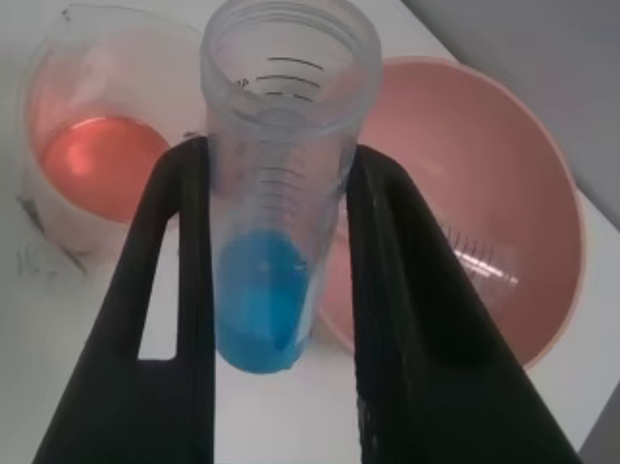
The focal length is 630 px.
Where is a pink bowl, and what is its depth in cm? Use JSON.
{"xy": [490, 170], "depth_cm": 31.9}
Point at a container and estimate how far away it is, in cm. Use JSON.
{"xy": [95, 156], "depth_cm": 30.7}
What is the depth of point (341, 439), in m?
0.314
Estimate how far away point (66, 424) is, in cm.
7.4
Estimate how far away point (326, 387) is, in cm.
31.7
